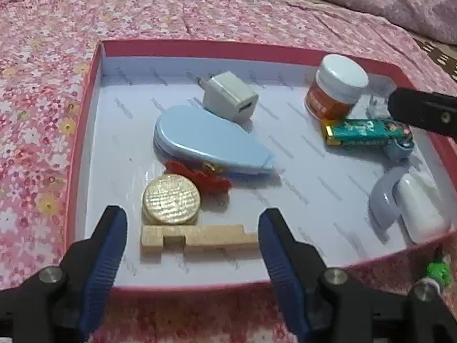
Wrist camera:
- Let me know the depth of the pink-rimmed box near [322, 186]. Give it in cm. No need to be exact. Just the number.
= 20
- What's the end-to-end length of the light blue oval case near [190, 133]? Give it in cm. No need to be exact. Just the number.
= 7
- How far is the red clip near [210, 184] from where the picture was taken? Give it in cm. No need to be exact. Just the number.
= 17
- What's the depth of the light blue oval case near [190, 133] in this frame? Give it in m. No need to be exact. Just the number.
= 0.19
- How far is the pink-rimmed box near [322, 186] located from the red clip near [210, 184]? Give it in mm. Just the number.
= 81
